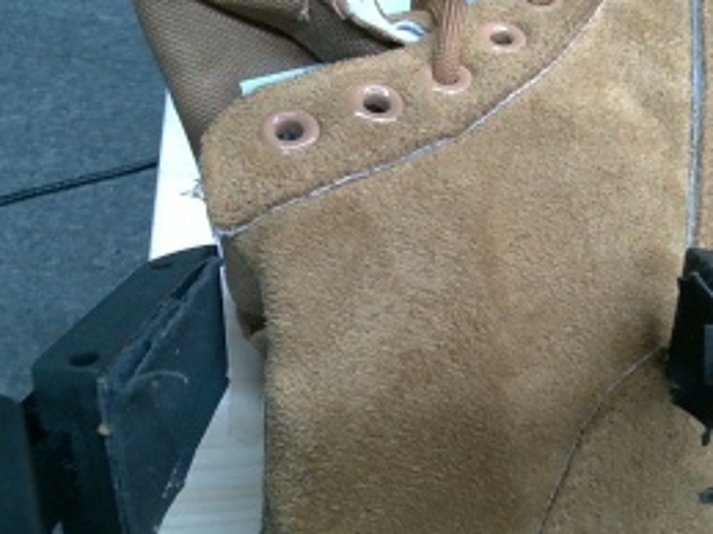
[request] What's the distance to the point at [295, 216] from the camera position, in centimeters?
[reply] 9.2 centimeters
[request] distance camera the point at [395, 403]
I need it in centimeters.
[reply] 8.7 centimeters
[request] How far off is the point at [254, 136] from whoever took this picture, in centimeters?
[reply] 10.0 centimeters
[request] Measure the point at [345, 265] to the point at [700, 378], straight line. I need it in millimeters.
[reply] 53 millimeters
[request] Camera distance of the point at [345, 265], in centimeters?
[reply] 9.1 centimeters
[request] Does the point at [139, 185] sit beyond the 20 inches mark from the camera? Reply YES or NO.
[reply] YES
